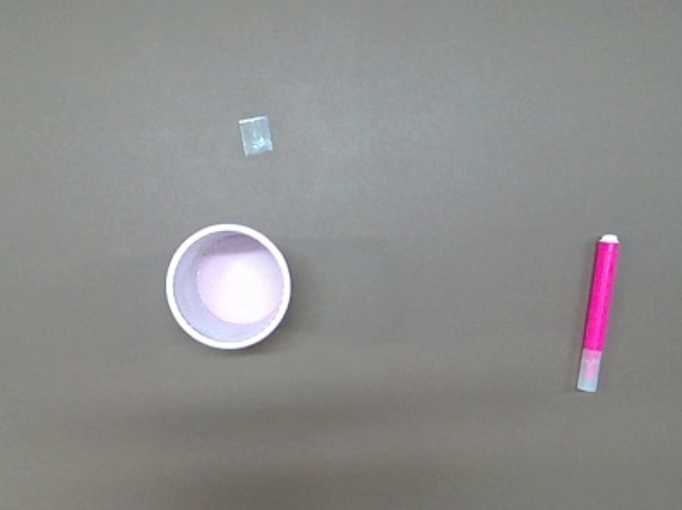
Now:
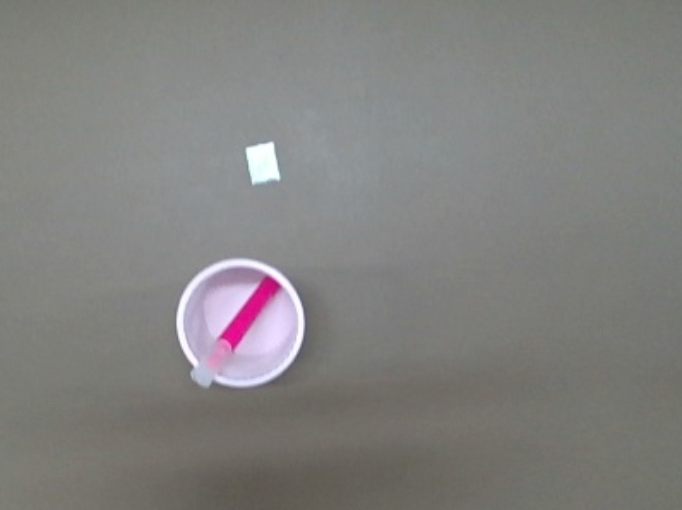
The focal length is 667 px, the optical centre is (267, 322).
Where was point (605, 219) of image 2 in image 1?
[591, 198]
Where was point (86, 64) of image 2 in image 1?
[87, 34]
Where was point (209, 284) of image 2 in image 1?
[199, 249]
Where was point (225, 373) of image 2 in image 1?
[211, 335]
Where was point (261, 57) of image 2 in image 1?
[257, 31]
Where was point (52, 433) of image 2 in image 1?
[44, 395]
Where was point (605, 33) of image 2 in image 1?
[595, 14]
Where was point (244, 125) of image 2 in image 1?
[238, 99]
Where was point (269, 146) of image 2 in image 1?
[263, 119]
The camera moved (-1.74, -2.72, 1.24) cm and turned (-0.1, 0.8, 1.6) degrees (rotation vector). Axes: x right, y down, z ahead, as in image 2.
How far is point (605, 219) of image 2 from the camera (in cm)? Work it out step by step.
Match in image 1: (591, 198)
Lens distortion: small
Without the rotation = (591, 198) rotated by (0.1, -0.8, -1.6) degrees = (576, 189)
Shift in y = 189 - 219 = -30 px
Pixels from centre = 189 - 322 = -133 px
Depth = (focal length * move down - pixels from centre * move ahead) / shift = (667 * (-2.72) - (-133) * 1.24) / (-30) = (-1814.24 - (-164.92)) / (-30) = -1649.32 / (-30) = 55.0 cm
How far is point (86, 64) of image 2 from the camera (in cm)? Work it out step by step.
Match in image 1: (87, 34)
Lens distortion: small
Without the rotation = (87, 34) rotated by (0.1, -0.8, -1.6) degrees = (69, 37)
Shift in y = 37 - 64 = -27 px
Pixels from centre = 37 - 322 = -285 px
Depth = (focal length * move down - pixels from centre * move ahead) / shift = (667 * (-2.72) - (-285) * 1.24) / (-27) = (-1814.24 - (-353.4)) / (-27) = -1460.84 / (-27) = 54.1 cm
